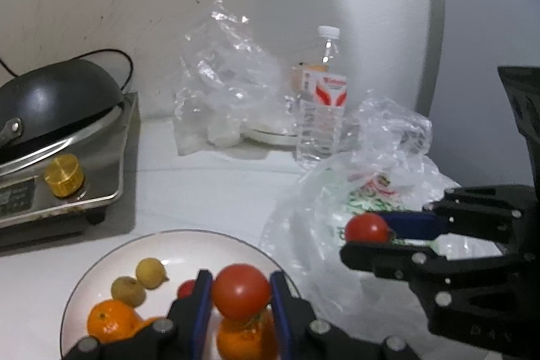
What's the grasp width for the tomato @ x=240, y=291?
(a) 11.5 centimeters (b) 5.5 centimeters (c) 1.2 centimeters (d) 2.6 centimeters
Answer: (d)
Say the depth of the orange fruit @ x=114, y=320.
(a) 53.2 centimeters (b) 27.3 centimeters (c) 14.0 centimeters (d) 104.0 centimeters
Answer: (c)
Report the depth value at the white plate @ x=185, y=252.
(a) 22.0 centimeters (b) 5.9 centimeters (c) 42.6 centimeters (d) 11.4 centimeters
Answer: (a)
